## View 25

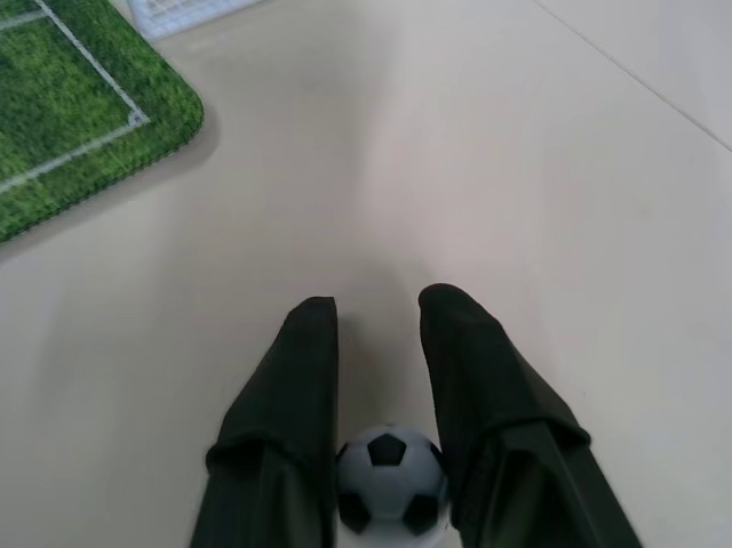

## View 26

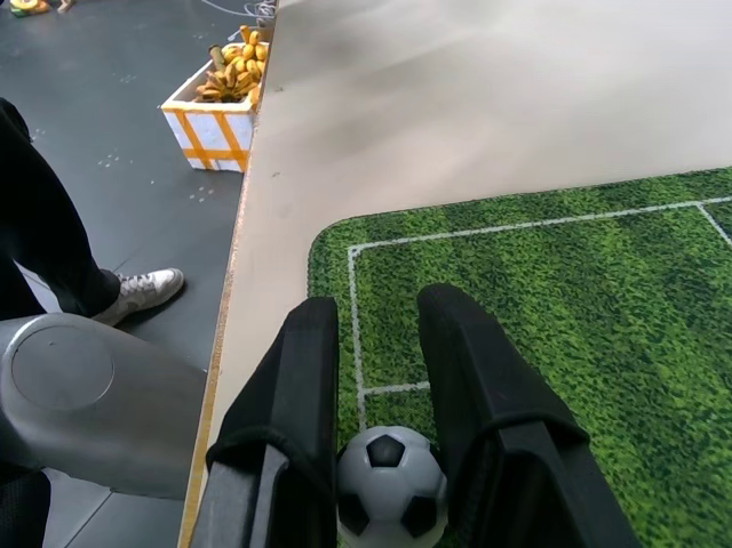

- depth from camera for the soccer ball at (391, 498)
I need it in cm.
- Approximately 7.1 cm.
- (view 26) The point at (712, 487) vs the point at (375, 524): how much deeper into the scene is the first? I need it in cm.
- About 2.3 cm.
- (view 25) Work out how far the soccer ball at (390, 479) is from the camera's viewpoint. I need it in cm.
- The soccer ball at (390, 479) sits about 7.0 cm away.
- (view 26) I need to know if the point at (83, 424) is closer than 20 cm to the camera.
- No
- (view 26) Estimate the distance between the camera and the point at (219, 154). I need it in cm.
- Somewhere near 118.7 cm.
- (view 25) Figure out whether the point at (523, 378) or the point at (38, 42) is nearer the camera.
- That would be the point at (523, 378).
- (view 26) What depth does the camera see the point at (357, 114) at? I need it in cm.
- 21.7 cm or so.
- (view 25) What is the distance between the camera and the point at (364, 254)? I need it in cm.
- 12.4 cm or so.
